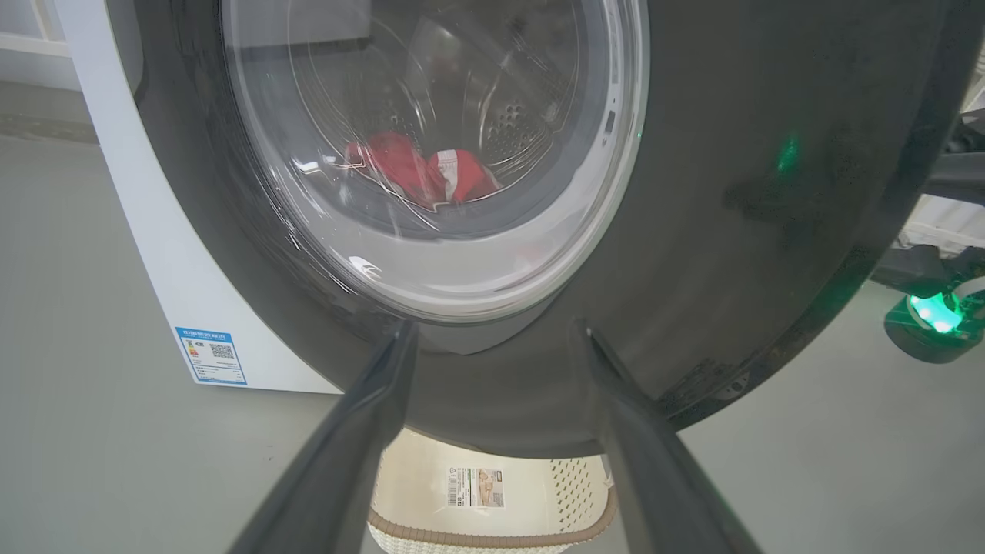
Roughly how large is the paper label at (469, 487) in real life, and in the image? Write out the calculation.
True size ≈ 8.1 cm
Edges: (447, 487), (502, 487)
Size in the image = 502 - 447 = 55 px
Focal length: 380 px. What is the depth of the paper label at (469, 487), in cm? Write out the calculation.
Depth = focal length · true size / size in the image = 380 · 8.1 / 55 = 56.0 cm
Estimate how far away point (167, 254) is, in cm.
40.9
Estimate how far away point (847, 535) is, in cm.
60.1
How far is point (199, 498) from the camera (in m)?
0.459
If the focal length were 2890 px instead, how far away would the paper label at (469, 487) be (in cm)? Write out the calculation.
Depth = focal length · true size / size in the image = 2890 · 8.1 / 55 = 425.6 cm
